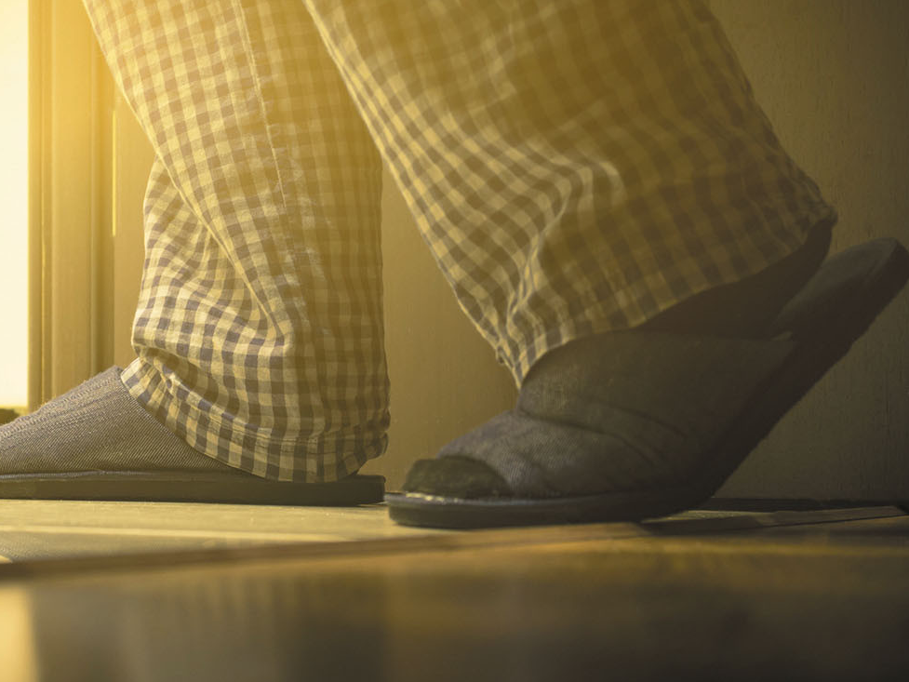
Along the viewing direction, how far away is point 644,394 (cm)? A rough figure will do. 77
Say which is more distant from the camera: point 310,223 or the black slipper sole at 802,368. point 310,223
which is nearer, the pajama pant cuff at 255,438 or point 796,217 point 796,217
What's the distance from my viewpoint to point 643,318 (cm)? A rough figure will do. 78
how far the pajama pant cuff at 255,438 from the black slipper sole at 802,368
Measure in cm. A rough figure will do. 35
